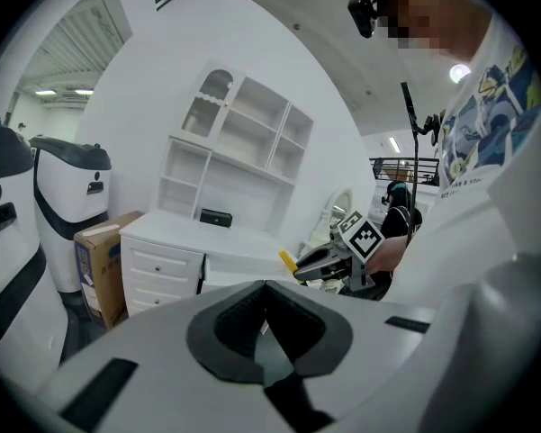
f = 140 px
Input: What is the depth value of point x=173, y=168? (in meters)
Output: 0.843 meters
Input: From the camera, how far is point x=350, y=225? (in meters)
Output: 0.247 meters
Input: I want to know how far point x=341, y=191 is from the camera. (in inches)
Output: 62.8 inches
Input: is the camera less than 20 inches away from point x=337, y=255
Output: yes
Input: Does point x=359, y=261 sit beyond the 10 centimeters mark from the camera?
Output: yes
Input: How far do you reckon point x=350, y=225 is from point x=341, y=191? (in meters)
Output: 1.573 meters
